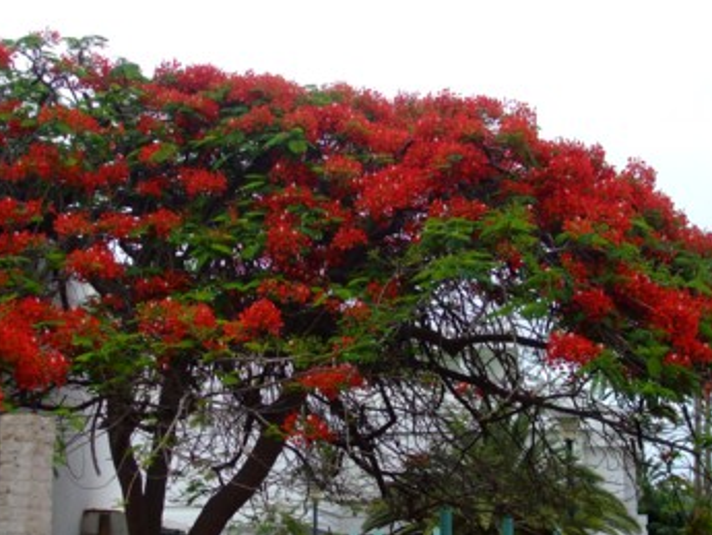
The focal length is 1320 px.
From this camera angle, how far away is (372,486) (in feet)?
62.3

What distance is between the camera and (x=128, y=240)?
479 inches

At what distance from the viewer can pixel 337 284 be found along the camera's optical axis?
11.8m

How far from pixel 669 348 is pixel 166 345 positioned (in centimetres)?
401

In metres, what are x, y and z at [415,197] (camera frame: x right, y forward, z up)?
(0.52, 11.45, 0.60)

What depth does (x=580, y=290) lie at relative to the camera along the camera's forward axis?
35.3 feet

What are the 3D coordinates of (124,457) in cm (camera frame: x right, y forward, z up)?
(-210, 1192, -173)

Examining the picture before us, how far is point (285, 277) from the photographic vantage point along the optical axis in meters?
11.6

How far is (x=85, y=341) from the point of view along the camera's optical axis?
1043 cm

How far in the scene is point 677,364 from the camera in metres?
10.5

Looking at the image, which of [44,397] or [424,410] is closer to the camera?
[44,397]

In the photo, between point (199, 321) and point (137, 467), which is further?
point (137, 467)

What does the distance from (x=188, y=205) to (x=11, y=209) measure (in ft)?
5.43

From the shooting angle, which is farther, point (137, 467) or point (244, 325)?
point (137, 467)

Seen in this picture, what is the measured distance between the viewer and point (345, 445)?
41.5 ft

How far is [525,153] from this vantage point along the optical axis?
11911 mm

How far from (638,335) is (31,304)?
4.99 m

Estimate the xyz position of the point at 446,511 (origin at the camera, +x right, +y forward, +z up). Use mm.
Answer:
(1156, 16742, -3098)

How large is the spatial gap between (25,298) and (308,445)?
2751 millimetres

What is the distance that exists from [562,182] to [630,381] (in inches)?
83.7

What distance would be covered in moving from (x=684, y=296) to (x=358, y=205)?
2865mm
